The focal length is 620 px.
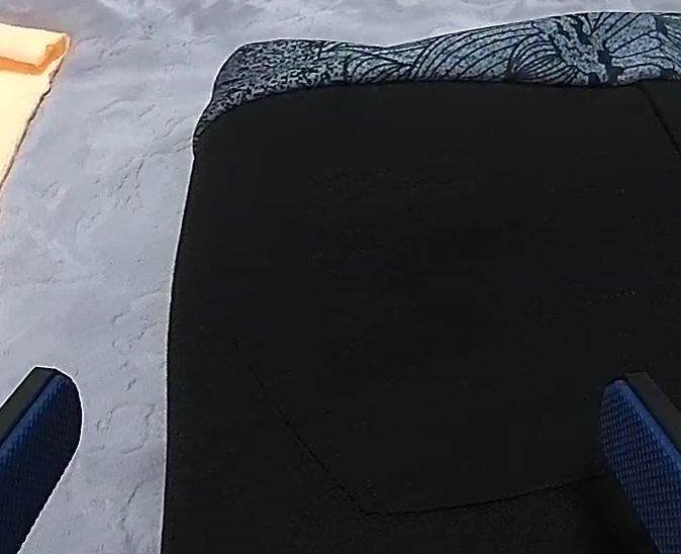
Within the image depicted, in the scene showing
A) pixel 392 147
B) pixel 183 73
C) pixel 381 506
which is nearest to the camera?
pixel 381 506

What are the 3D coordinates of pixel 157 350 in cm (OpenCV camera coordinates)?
(-6.3, 2.6, 21.0)

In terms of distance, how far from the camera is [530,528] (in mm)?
132

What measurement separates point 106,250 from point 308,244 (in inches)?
4.16

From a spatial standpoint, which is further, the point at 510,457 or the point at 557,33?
the point at 557,33

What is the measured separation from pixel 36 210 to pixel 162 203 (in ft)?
0.197

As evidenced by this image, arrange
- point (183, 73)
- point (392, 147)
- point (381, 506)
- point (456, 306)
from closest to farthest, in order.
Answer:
1. point (381, 506)
2. point (456, 306)
3. point (392, 147)
4. point (183, 73)

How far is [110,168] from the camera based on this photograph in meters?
0.261

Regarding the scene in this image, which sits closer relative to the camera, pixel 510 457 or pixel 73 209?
pixel 510 457

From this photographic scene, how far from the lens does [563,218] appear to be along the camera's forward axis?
0.560ft

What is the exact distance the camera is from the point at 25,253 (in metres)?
0.237

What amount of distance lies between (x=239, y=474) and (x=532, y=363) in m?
0.076

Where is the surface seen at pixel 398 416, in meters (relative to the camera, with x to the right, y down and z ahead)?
(0.014, 0.034, 0.148)

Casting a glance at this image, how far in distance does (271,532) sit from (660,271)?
12.4 cm

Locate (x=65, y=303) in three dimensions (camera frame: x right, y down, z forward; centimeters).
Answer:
(-10.4, 1.2, 22.2)

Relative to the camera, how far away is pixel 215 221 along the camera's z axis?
179mm

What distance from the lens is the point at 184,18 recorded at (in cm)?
31.6

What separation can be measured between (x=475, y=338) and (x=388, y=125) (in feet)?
0.237

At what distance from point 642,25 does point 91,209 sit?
23.6 centimetres

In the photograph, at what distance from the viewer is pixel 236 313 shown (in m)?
0.164

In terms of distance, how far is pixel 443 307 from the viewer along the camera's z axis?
160 millimetres

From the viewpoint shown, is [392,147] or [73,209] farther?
[73,209]

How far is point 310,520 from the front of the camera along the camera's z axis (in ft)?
0.450
